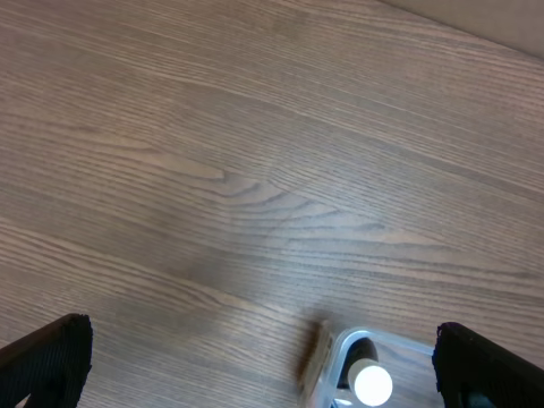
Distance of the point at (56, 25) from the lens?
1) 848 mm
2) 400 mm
2
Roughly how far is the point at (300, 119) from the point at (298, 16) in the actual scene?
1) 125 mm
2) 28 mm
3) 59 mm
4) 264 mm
1
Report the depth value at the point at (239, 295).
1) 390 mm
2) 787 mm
1
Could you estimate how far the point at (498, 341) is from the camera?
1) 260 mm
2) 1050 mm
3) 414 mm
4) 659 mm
3
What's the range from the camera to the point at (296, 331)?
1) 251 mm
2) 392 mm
2
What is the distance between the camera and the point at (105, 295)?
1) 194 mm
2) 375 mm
2
